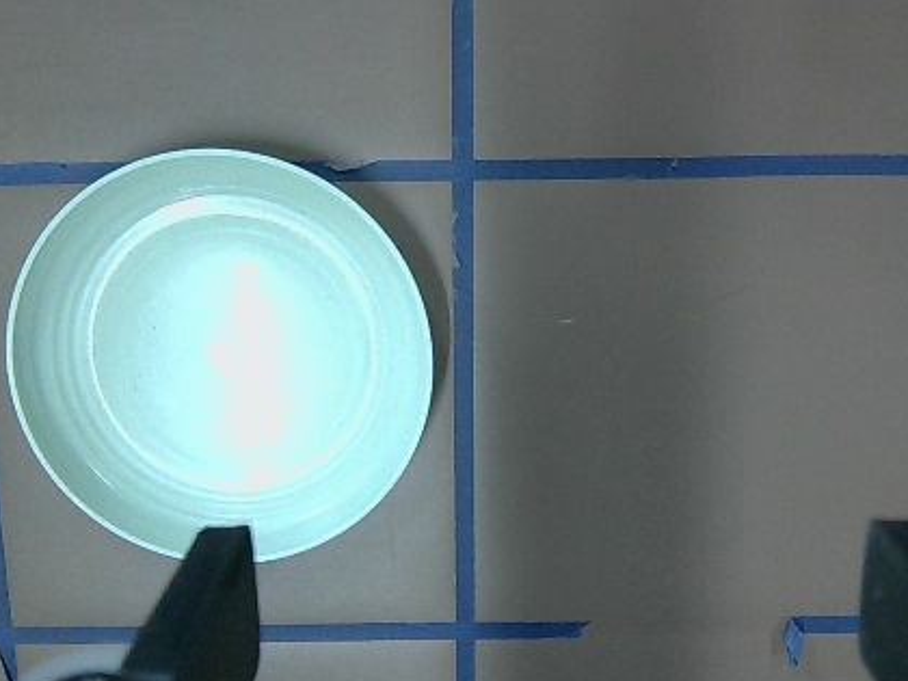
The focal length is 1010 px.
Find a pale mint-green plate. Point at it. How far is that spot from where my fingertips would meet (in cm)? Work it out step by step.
Where the fingertips would meet: pixel (557, 550), depth ≈ 15.9 cm
Pale mint-green plate: pixel (219, 351), depth ≈ 48.1 cm
Forward = object depth - fingertip depth = 48.1 - 15.9 = 32.2 cm
Right of the fingertips ≈ -13.7 cm
Down from the fingertips ≈ -1.7 cm
Distance = sqrt(forward^2 + right^2 + down^2) = sqrt(32.2^2 + (-13.7)^2 + (-1.7)^2) = 35.0 cm
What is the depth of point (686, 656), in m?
0.522
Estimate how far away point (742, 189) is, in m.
0.474
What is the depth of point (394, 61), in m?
0.462
